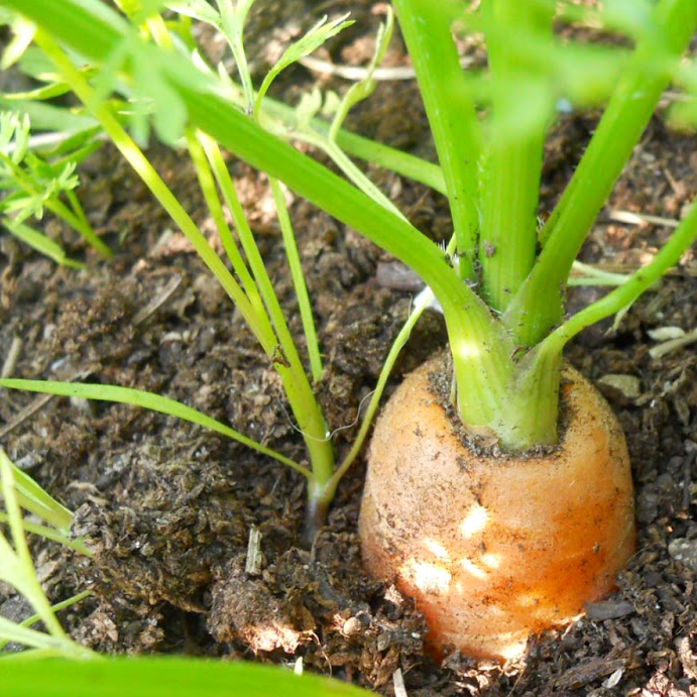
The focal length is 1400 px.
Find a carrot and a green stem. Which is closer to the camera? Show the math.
Carrot: at (495, 515), depth ≈ 18.7 cm
Green stem: at (616, 136), depth ≈ 15.2 cm
Compare the depths: 15.2 < 18.7
Closer: green stem
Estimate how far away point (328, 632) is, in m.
0.196
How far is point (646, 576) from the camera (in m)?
0.198
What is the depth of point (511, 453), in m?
0.187
